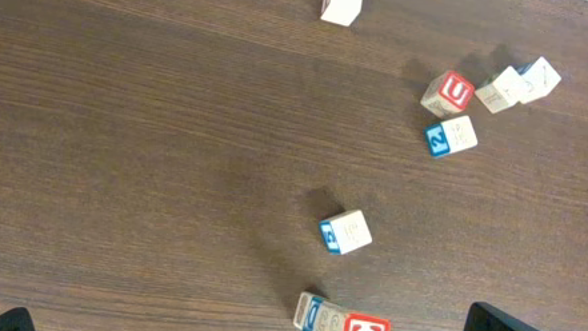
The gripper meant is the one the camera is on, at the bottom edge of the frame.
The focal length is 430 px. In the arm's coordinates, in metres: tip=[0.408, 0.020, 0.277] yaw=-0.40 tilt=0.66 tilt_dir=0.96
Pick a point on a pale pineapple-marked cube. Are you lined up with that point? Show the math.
Pale pineapple-marked cube: at (502, 90)
Spot straight below the gripper: (196, 274)
Error right in the picture ≈ 0.290 m
Error up in the picture ≈ 0.180 m
Picture right, in the arm's axes = (cos(yaw), sin(yaw)) = (cos(-0.40), sin(-0.40)) = (0.921, -0.389)
Picture up, in the arm's axes = (-sin(yaw), cos(yaw)) = (0.389, 0.921)
Move = error right * picture right + error up * picture up = 0.290 * (0.921, -0.389) + 0.180 * (0.389, 0.921) = (0.337, 0.053) m
Goal = tip + move = (0.408, 0.020) + (0.337, 0.053) = (0.745, 0.073) m
Length of the move = sqrt(0.337^2 + 0.053^2) = 0.341 m
Lined up (within 0.02 m)? 0.341 >= 0.02, so no
